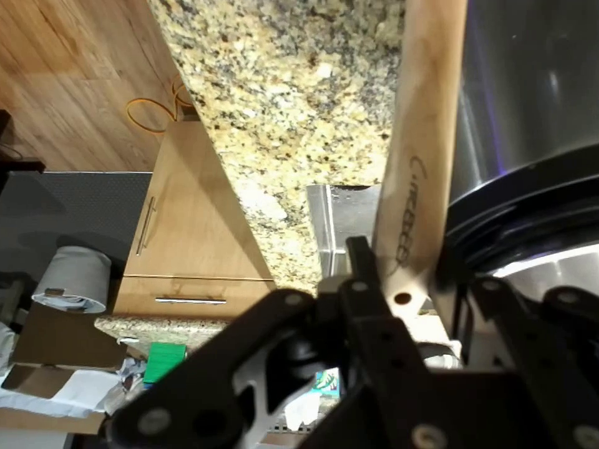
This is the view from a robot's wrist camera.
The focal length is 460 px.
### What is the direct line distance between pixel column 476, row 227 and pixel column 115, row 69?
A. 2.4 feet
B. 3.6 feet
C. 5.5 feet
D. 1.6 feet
C. 5.5 feet

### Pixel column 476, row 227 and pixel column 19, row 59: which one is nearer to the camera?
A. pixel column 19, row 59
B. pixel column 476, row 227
B. pixel column 476, row 227

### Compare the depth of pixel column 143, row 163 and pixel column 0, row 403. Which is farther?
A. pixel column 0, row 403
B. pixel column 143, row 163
A. pixel column 0, row 403

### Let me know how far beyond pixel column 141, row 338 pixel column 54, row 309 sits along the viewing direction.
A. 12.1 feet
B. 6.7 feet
B. 6.7 feet

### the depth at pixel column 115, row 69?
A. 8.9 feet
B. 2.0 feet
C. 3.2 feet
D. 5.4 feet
D. 5.4 feet

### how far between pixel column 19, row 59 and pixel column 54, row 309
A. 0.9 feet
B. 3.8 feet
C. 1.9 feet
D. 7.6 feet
D. 7.6 feet

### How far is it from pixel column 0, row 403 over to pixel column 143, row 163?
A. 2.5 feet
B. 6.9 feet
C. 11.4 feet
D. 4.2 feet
C. 11.4 feet

